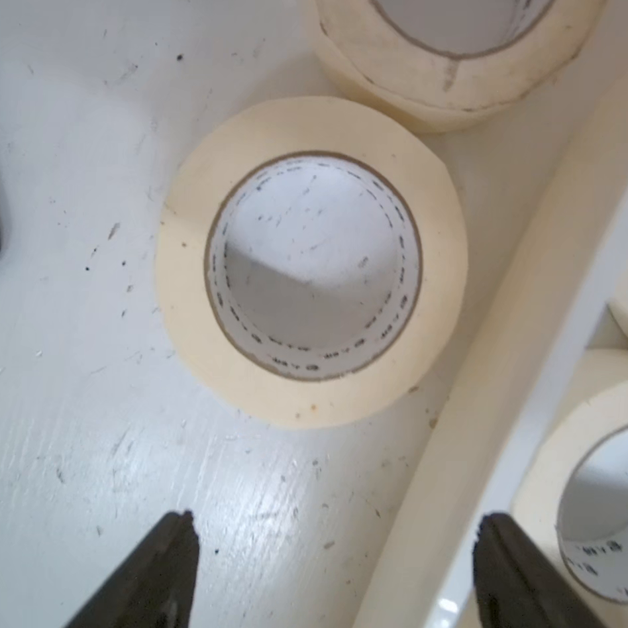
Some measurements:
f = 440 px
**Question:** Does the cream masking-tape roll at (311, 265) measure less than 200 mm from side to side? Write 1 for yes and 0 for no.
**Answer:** 1

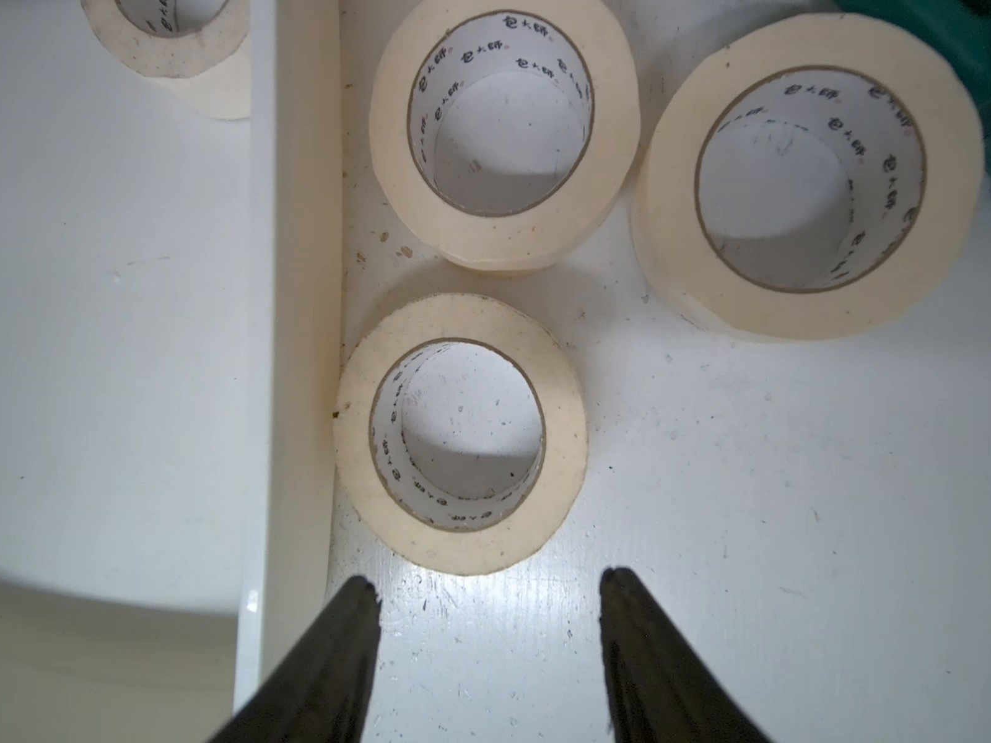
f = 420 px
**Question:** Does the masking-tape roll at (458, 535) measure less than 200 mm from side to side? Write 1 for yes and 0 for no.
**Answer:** 1

